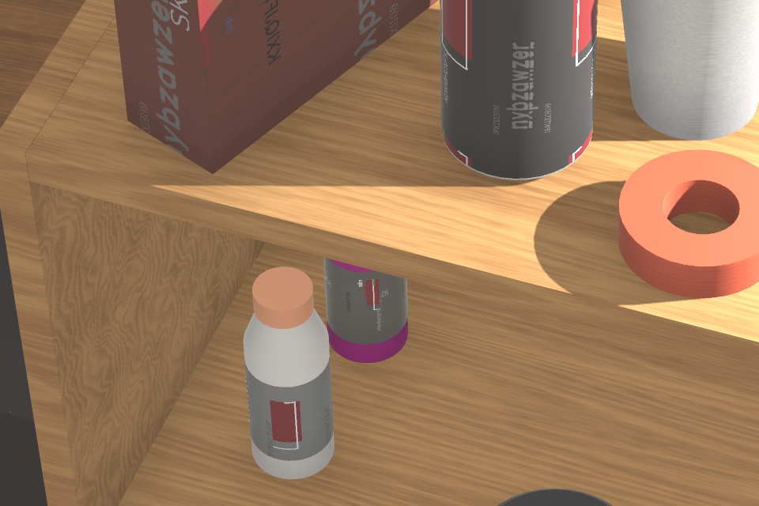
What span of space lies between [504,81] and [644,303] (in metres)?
0.109

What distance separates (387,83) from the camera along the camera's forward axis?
1.353 meters

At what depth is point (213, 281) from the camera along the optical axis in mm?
1617

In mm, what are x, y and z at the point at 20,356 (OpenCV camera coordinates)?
(-242, 70, 2046)

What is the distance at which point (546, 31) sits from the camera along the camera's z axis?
1.244m

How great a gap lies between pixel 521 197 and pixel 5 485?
0.752m

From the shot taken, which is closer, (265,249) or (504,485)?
(504,485)

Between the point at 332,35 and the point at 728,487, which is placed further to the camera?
the point at 728,487

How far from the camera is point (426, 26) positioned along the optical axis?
137.9 cm

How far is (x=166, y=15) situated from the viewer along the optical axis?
1.266 m

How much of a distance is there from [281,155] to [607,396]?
345mm

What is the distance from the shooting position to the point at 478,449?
1581 mm

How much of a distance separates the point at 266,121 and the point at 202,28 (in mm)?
83

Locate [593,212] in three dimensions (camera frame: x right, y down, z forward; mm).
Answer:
(91, -17, 1295)

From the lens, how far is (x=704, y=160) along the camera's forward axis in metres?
1.288

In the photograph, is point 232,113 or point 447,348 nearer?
point 232,113

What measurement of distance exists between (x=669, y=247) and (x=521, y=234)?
0.068 metres

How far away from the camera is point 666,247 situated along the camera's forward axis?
1253 millimetres

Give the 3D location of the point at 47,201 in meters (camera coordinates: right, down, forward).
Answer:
(-0.149, -0.023, 1.365)

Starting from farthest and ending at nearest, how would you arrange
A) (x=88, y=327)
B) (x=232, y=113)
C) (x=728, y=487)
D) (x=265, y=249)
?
(x=265, y=249) > (x=728, y=487) > (x=88, y=327) > (x=232, y=113)

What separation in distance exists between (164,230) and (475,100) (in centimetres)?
29.3

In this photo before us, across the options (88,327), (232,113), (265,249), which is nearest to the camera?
(232,113)

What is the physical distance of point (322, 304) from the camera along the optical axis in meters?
1.654
